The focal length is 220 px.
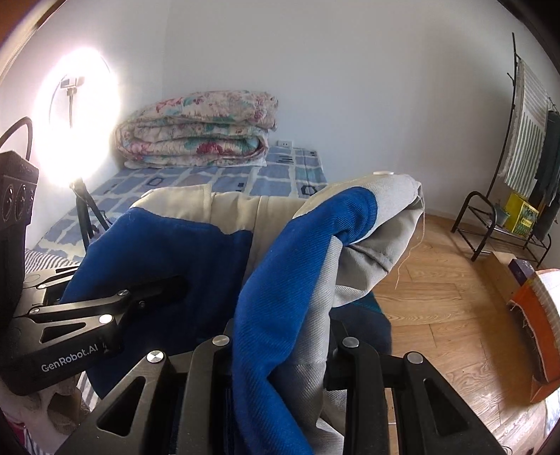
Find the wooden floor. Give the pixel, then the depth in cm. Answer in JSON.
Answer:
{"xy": [439, 298], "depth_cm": 73.7}

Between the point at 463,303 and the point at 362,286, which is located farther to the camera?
the point at 463,303

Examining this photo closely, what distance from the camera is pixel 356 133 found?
3.814ft

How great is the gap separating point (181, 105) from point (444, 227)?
173.1 cm

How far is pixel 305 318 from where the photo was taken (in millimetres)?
75

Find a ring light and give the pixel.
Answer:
[75,117]

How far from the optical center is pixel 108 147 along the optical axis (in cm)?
74.6

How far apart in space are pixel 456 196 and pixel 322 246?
1.815 metres

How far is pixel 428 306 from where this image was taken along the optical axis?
702 mm

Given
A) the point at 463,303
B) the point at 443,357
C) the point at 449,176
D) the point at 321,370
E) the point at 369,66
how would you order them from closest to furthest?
the point at 321,370, the point at 443,357, the point at 463,303, the point at 369,66, the point at 449,176

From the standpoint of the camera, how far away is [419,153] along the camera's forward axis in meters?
1.160

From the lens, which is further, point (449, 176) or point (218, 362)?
point (449, 176)

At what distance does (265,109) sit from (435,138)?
1.136 m

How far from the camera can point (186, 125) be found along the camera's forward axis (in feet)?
2.492

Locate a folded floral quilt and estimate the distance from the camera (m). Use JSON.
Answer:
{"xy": [199, 131], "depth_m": 0.771}

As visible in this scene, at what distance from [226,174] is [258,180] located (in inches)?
5.05

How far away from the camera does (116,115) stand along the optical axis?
74.0cm

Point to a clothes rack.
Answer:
[508,133]

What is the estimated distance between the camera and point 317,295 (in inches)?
3.13

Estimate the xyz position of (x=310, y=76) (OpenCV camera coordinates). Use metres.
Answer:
(0.167, -0.846, 0.996)

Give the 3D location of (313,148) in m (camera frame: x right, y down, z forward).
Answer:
(0.202, -0.481, 1.241)
